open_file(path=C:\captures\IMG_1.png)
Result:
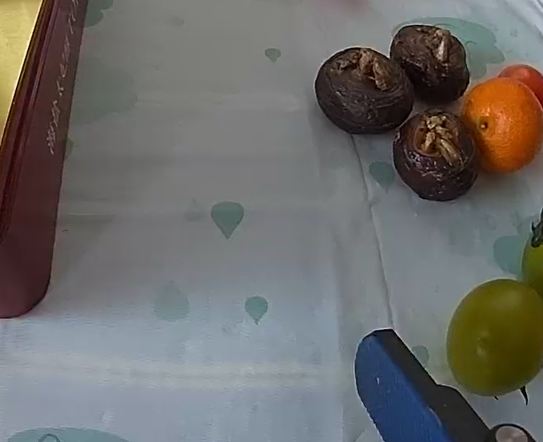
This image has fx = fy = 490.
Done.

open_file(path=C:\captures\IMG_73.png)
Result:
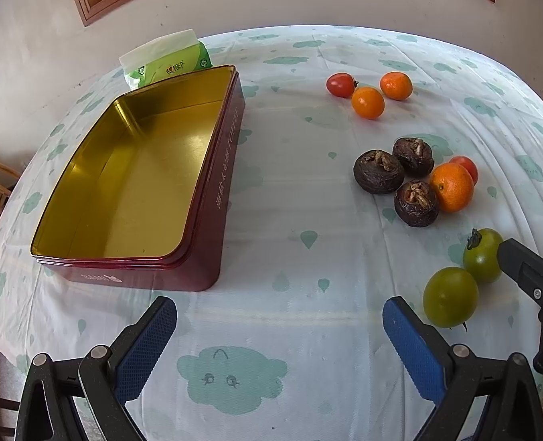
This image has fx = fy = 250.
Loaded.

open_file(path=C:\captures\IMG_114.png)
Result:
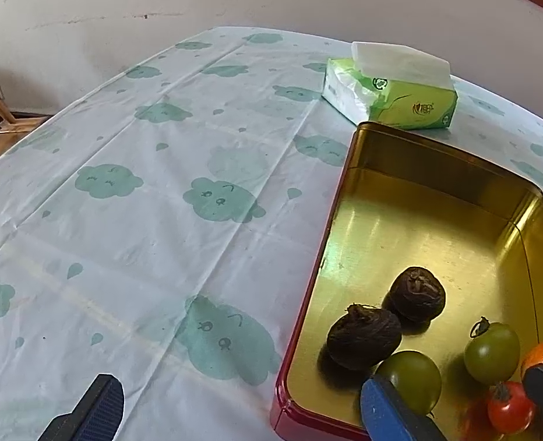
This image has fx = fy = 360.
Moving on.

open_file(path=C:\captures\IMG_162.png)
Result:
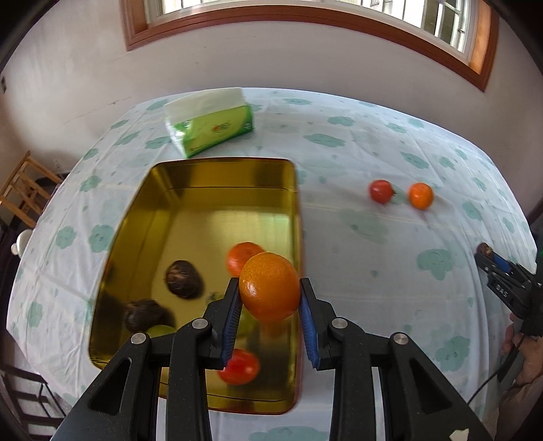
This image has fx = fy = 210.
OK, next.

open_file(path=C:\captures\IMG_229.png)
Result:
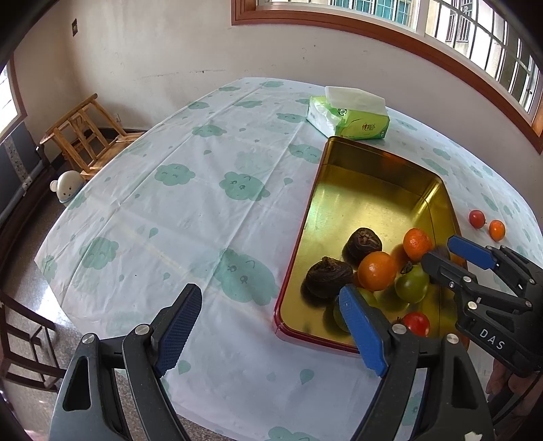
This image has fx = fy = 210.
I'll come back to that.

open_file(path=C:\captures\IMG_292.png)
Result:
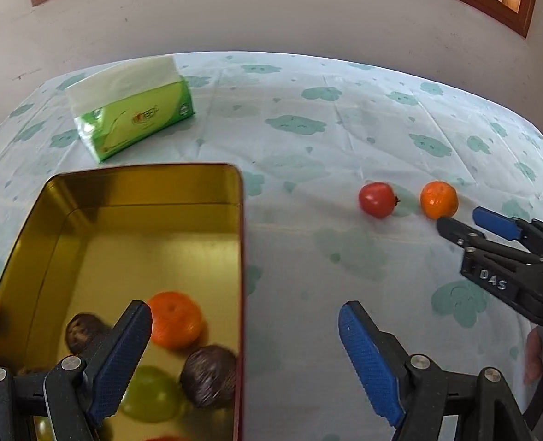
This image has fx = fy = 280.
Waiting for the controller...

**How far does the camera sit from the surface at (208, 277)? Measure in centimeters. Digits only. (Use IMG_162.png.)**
19.8

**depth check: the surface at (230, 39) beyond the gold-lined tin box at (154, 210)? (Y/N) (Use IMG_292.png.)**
Y

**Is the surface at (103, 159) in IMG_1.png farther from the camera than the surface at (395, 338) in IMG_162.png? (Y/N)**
Y

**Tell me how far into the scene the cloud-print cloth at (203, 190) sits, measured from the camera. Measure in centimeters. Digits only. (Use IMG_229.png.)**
24.6

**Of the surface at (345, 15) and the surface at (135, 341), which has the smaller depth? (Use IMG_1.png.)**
surface at (135, 341)

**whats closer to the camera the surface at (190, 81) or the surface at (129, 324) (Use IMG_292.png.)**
surface at (129, 324)

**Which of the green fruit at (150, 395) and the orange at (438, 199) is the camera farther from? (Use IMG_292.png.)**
orange

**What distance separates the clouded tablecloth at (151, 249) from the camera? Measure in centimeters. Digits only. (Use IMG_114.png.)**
23.4

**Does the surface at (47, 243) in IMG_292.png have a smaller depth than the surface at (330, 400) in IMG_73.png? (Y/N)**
N

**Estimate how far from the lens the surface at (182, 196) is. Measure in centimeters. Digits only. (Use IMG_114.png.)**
27.5

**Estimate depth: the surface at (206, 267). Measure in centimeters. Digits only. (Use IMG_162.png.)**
20.3

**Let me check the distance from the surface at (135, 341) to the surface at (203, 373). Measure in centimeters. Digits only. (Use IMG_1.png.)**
2.4

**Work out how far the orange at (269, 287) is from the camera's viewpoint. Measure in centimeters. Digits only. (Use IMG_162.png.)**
10.2

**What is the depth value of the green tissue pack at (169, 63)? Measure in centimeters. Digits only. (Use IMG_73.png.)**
30.6

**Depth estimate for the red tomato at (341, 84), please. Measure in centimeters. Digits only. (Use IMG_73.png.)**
24.3

